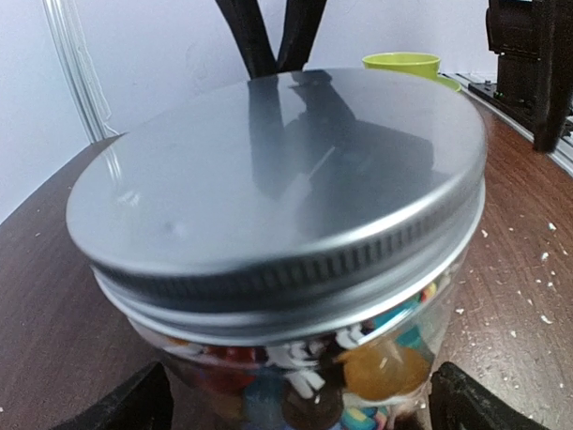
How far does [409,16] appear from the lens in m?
0.458

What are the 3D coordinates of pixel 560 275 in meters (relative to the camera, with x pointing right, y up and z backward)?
(0.150, -0.032, -0.126)

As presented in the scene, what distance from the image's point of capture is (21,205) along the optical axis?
38.6cm

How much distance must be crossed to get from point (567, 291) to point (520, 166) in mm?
141

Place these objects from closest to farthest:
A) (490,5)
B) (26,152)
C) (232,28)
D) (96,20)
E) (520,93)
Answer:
(232,28) < (490,5) < (520,93) < (26,152) < (96,20)

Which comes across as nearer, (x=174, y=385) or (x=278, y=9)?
(x=174, y=385)

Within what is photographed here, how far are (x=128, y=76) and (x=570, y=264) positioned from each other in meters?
0.724

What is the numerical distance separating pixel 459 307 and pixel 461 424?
0.233ft

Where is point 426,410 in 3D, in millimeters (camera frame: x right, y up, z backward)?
(53, -74, -96)

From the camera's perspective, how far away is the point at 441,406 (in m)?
0.080

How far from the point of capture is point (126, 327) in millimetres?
159

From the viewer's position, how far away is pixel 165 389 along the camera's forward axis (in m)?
0.091

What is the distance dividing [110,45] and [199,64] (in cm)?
21.0

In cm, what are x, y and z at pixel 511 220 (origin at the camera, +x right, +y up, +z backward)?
(14.6, -0.3, -17.0)

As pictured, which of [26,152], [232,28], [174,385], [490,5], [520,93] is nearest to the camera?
[232,28]

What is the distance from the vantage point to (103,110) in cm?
59.8

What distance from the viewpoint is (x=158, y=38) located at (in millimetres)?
514

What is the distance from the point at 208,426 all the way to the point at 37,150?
1.952 feet

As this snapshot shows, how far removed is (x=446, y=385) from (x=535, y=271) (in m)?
0.104

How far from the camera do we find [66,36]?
491mm

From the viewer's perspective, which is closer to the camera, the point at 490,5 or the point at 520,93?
the point at 490,5

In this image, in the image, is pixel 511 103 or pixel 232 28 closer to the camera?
pixel 232 28

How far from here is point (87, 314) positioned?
172mm
